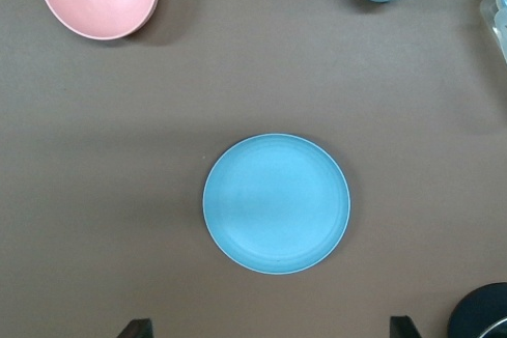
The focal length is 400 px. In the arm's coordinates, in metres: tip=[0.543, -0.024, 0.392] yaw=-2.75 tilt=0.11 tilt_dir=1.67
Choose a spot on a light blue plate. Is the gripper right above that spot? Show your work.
Light blue plate: at (276, 203)
Spot straight below the gripper: (298, 158)
Offset right in the picture ≈ -0.032 m
Offset up in the picture ≈ -0.064 m
Picture right, in the arm's axes = (cos(yaw), sin(yaw)) = (cos(-2.75), sin(-2.75)) = (-0.924, -0.382)
Picture up, in the arm's axes = (-sin(yaw), cos(yaw)) = (0.382, -0.924)
Move = offset right * picture right + offset up * picture up = -0.032 * (-0.924, -0.382) + (-0.064) * (0.382, -0.924) = (0.005, 0.071) m
Target = tip + move = (0.543, -0.024) + (0.005, 0.071) = (0.548, 0.047) m
Distance to move = sqrt(0.005^2 + 0.071^2) = 0.071 m
Lined up (within 0.02 m)? 0.071 >= 0.02, so no
